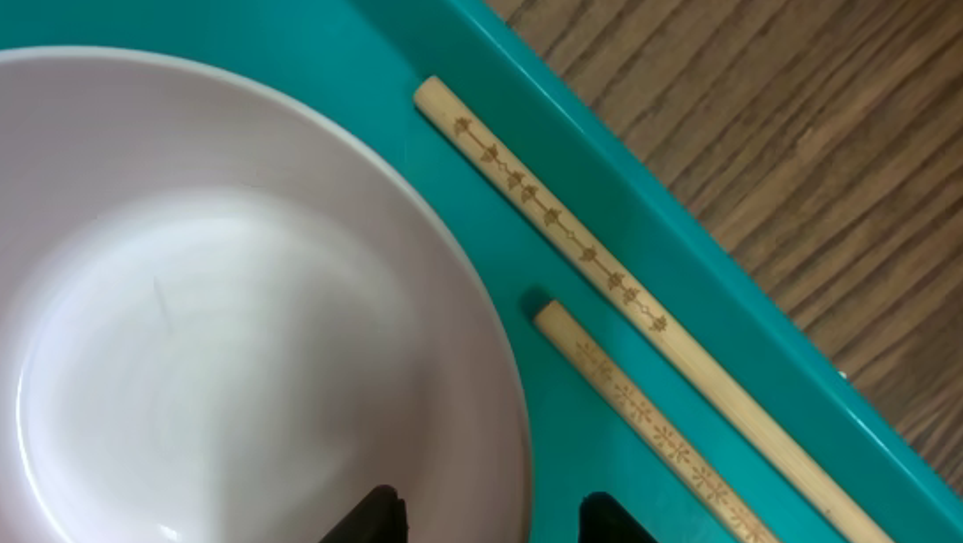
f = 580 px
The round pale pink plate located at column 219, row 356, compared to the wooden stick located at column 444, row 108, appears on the left side in the image.
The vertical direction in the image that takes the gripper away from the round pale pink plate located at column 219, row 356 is down.
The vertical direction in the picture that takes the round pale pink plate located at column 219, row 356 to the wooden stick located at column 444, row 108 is up.
